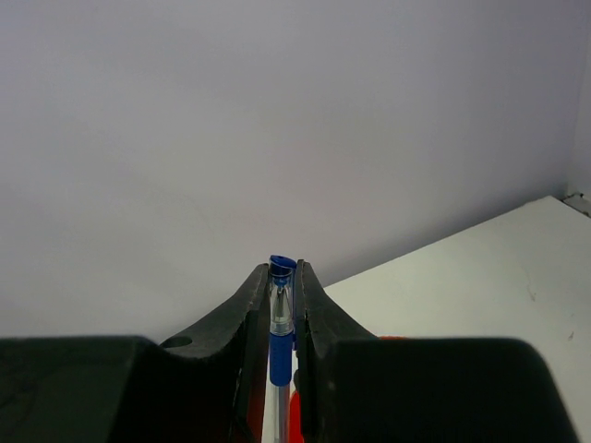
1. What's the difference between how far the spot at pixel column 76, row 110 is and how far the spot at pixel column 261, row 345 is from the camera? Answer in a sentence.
The spot at pixel column 76, row 110 is 22.9 centimeters farther back.
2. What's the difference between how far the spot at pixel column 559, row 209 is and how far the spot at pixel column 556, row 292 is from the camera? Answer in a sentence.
The spot at pixel column 559, row 209 is 9.1 centimeters farther back.
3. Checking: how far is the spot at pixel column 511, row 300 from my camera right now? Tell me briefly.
38.2 centimeters.
